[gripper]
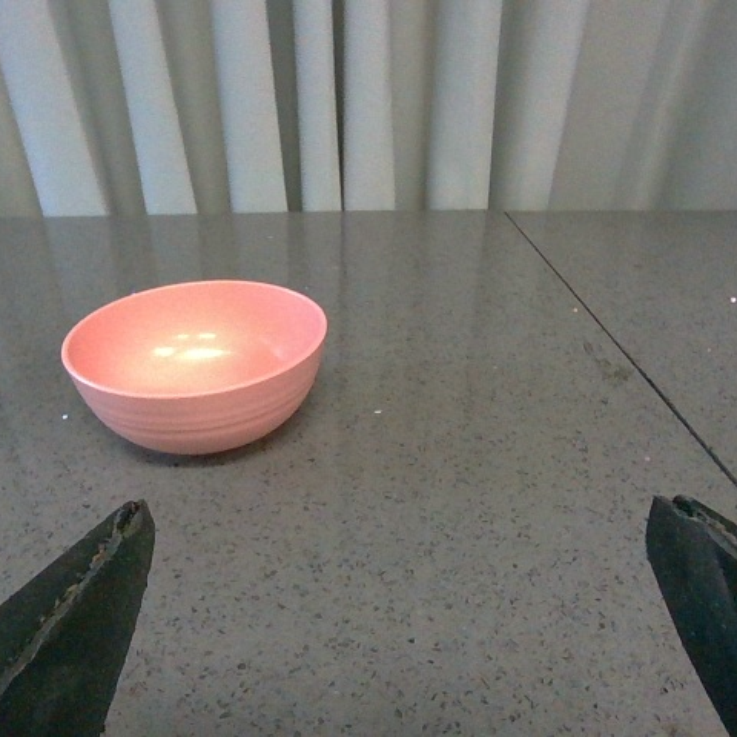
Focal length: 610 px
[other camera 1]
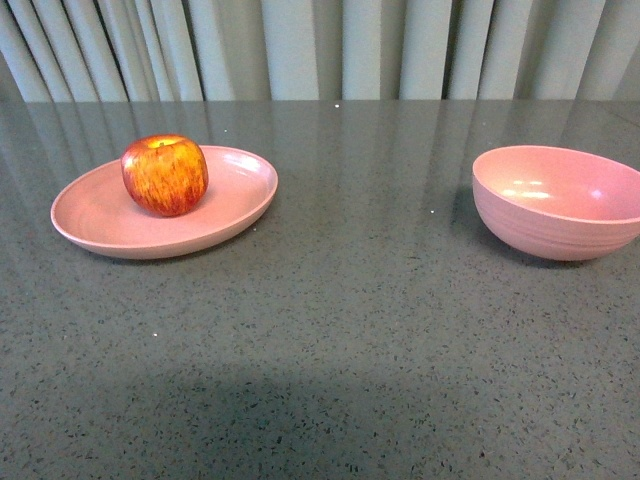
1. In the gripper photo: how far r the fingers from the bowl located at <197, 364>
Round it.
From the fingertips, the distance to the bowl located at <197, 364> comes to 31 centimeters.
